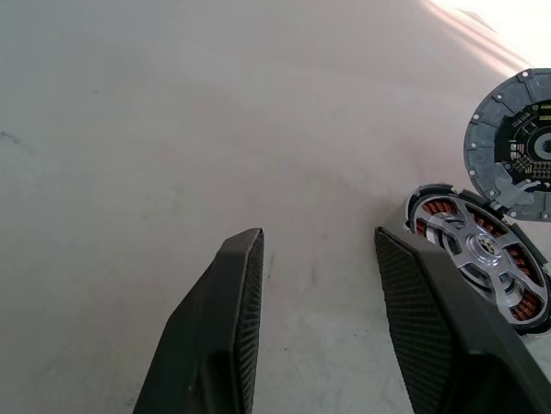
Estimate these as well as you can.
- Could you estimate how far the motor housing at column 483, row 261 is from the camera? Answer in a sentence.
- The camera is separated from the motor housing at column 483, row 261 by 18.8 cm.
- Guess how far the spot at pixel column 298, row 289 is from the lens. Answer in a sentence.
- Measured from the camera, the spot at pixel column 298, row 289 is 17.1 cm away.
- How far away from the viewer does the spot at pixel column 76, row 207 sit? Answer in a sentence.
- From where the picture was taken, the spot at pixel column 76, row 207 is about 16.2 cm away.
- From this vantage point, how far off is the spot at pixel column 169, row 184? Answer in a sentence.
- From the lens, the spot at pixel column 169, row 184 is about 18.7 cm away.
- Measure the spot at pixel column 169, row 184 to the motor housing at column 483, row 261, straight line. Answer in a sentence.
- The spot at pixel column 169, row 184 and the motor housing at column 483, row 261 are 16.9 cm apart.
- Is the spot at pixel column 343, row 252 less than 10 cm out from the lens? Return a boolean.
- false
